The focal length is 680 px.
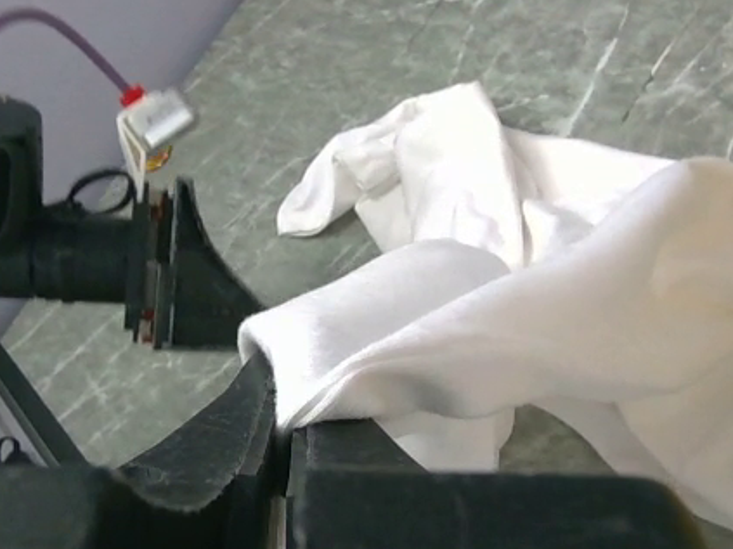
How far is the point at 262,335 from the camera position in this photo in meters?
0.136

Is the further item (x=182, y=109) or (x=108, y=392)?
(x=108, y=392)

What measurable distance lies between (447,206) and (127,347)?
0.356 meters

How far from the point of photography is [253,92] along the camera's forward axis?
723 millimetres

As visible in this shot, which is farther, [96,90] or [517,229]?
[96,90]

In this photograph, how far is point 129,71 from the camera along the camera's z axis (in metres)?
0.783

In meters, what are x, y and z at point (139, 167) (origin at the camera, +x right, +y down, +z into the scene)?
(-0.138, -0.065, 0.405)

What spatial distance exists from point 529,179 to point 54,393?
50.7 cm

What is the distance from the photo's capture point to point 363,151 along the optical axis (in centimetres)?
57.1

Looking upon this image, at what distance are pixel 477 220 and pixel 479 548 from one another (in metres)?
0.433

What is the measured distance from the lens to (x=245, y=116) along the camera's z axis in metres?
0.712

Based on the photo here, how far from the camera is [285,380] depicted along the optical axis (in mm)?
111

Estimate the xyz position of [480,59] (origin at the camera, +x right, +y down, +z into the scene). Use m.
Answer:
(0.098, -0.185, 0.591)

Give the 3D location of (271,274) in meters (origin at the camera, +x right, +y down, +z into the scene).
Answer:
(-0.085, 0.000, 0.600)

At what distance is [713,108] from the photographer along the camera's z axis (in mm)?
473

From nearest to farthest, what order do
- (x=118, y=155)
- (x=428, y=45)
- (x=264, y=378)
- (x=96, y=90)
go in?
(x=264, y=378)
(x=428, y=45)
(x=96, y=90)
(x=118, y=155)

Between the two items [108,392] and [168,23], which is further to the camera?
[168,23]

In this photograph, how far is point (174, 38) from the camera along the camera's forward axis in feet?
2.648

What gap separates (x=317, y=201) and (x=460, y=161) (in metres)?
0.155

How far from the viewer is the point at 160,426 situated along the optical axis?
588mm

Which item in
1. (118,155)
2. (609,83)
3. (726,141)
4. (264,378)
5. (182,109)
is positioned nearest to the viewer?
(264,378)

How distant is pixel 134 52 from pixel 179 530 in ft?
2.717
